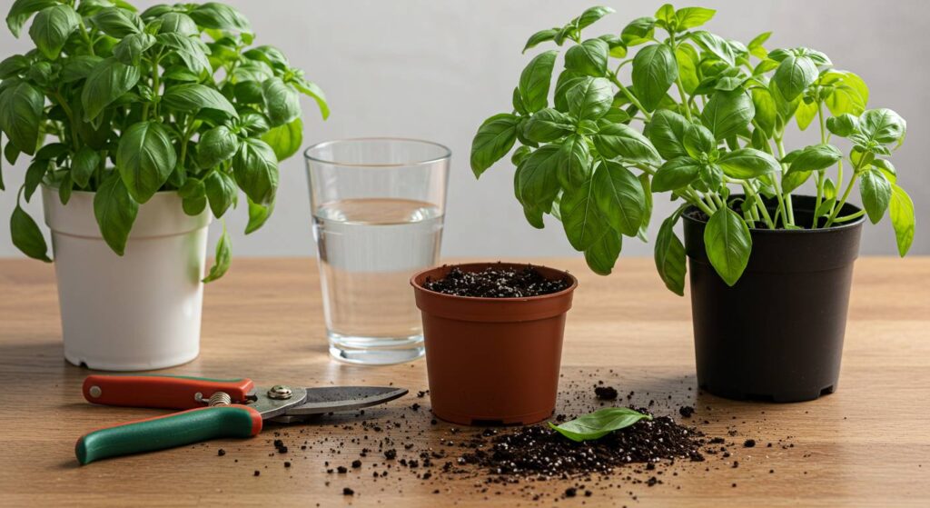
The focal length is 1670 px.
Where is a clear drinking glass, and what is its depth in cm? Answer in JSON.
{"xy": [375, 240], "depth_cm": 107.2}
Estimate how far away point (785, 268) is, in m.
0.97
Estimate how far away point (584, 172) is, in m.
0.90
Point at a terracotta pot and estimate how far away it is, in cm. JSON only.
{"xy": [492, 350], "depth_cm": 95.0}
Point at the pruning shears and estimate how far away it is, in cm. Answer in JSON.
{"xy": [208, 408], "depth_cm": 93.0}
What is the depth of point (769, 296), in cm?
97.5
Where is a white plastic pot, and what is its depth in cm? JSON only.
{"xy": [129, 283], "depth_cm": 104.0}
